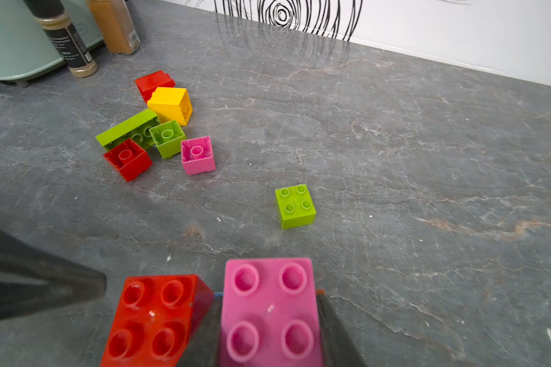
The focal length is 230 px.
Query: Find the distance between the pink brick at x=269, y=309 and the camera. A rough figure will do.
Result: 3 inches
